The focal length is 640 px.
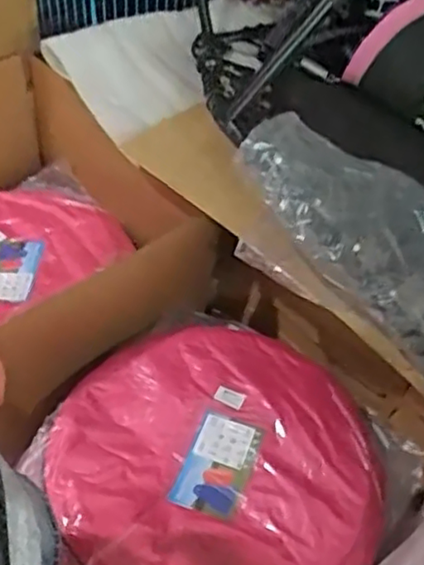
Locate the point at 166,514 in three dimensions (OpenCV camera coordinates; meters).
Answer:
(-0.071, 0.361, 0.961)

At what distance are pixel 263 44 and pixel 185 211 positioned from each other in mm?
391

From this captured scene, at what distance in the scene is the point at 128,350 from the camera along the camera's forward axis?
3.836 ft

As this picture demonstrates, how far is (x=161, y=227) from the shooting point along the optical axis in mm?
1345

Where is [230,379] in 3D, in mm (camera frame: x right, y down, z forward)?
(32, 171, 1128)

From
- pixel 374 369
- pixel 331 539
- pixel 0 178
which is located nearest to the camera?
pixel 331 539

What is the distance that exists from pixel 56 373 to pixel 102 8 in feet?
2.43

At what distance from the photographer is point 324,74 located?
4.300 feet

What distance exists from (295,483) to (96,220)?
74.3cm

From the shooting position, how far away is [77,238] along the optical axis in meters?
1.43

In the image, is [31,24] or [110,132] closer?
[110,132]

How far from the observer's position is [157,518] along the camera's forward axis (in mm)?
950

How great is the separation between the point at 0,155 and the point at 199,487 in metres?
1.06

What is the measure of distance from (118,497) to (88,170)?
0.79m

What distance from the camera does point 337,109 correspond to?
132.8 centimetres

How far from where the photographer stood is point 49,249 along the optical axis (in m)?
1.43

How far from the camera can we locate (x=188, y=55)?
1401 millimetres

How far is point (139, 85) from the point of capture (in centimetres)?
128.4

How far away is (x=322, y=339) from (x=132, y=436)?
1.374 feet

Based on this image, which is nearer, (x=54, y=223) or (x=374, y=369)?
(x=374, y=369)

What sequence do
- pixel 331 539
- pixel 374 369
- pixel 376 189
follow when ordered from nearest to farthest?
1. pixel 331 539
2. pixel 376 189
3. pixel 374 369

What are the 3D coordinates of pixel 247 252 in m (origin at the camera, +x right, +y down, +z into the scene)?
(0.055, -0.044, 1.059)

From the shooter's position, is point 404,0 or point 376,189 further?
point 404,0
